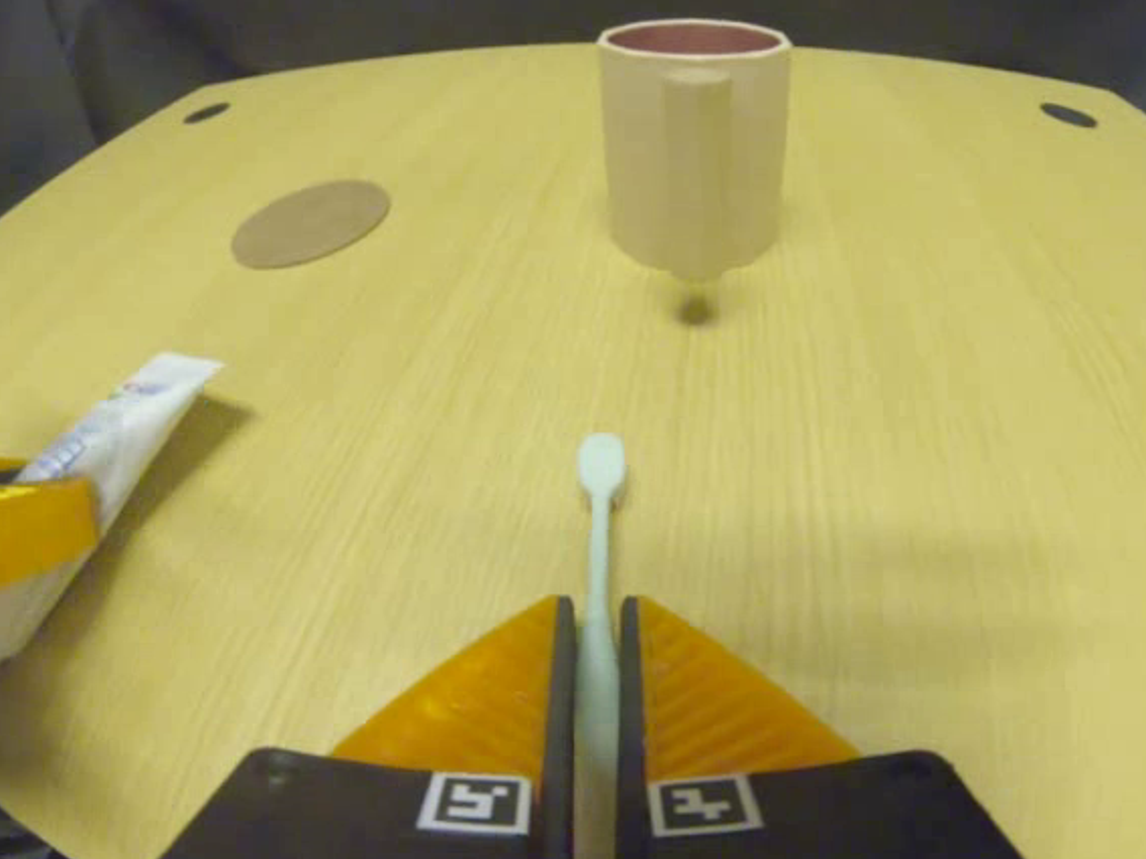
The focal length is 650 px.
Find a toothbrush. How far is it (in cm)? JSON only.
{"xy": [601, 542], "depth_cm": 16.4}
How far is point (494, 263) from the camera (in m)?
0.286
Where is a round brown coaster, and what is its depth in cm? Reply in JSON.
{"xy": [312, 225], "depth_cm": 33.0}
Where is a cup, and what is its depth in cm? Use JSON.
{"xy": [692, 150], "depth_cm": 20.2}
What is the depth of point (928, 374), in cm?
21.4
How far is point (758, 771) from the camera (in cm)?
7.1
